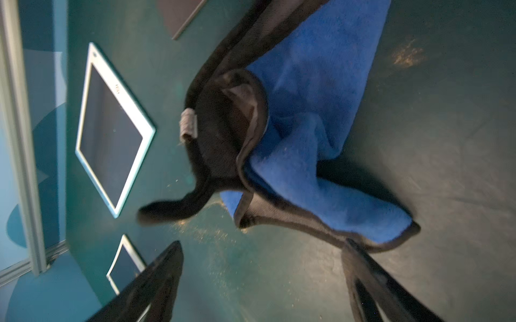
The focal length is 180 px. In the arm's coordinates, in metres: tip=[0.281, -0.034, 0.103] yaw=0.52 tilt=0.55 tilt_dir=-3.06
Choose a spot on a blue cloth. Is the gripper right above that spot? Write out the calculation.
Blue cloth: pixel (312, 72)
Going straight down, the gripper lands at: (306, 186)
Offset right in the picture ≈ -0.001 m
Offset up in the picture ≈ 0.096 m
Picture right, in the arm's axes = (cos(yaw), sin(yaw)) = (cos(0.52), sin(0.52)) = (0.868, 0.497)
Picture up, in the arm's axes = (-sin(yaw), cos(yaw)) = (-0.497, 0.868)
Move = offset right × picture right + offset up × picture up = -0.001 × (0.868, 0.497) + 0.096 × (-0.497, 0.868) = (-0.049, 0.083) m
New position = tip + move = (0.281, -0.034) + (-0.049, 0.083) = (0.232, 0.049) m
Length of the move = √((-0.049)² + 0.083²) = 0.096 m
Lined up (within 0.02 m)? 0.096 ≥ 0.02, so no
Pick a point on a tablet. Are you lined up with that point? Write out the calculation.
Tablet: pixel (115, 133)
Going straight down, the gripper lands at: (306, 186)
Offset right in the picture ≈ -0.342 m
Offset up in the picture ≈ 0.024 m
Picture right, in the arm's axes = (cos(yaw), sin(yaw)) = (cos(0.52), sin(0.52)) = (0.868, 0.497)
Picture up, in the arm's axes = (-sin(yaw), cos(yaw)) = (-0.497, 0.868)
Move = offset right × picture right + offset up × picture up = -0.342 × (0.868, 0.497) + 0.024 × (-0.497, 0.868) = (-0.309, -0.149) m
New position = tip + move = (0.281, -0.034) + (-0.309, -0.149) = (-0.028, -0.183) m
Length of the move = √((-0.309)² + (-0.149)²) = 0.343 m
Lined up (within 0.02 m)? 0.343 ≥ 0.02, so no
